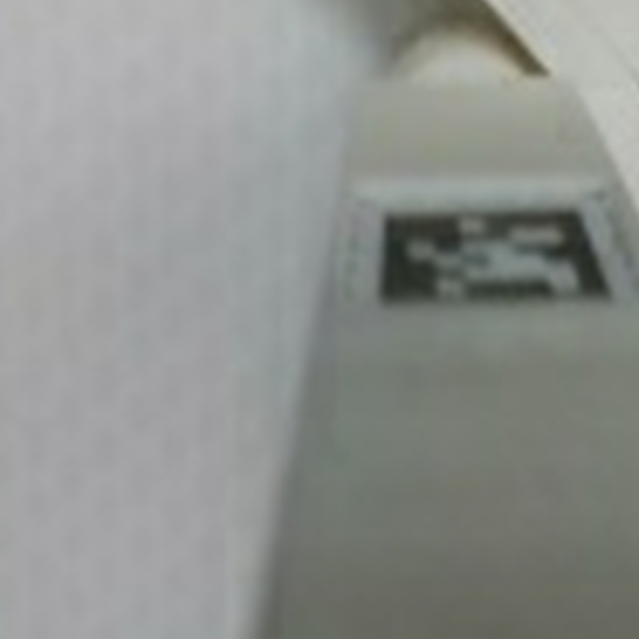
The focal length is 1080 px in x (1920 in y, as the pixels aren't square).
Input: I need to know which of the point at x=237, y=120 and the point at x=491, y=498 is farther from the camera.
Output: the point at x=237, y=120
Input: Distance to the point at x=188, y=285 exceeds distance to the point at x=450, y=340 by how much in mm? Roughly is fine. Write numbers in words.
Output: one hundred three millimetres
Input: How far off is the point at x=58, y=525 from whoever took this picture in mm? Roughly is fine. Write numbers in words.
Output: one hundred ninety-six millimetres
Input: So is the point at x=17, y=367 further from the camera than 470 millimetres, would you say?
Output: no
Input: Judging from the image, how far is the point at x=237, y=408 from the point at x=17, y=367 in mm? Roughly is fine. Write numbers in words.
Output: thirty-seven millimetres
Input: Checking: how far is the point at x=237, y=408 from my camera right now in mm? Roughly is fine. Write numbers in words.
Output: one hundred ninety millimetres
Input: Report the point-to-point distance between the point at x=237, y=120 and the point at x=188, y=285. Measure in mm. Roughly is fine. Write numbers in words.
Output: eighteen millimetres
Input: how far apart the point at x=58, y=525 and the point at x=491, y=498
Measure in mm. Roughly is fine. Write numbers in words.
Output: one hundred forty millimetres
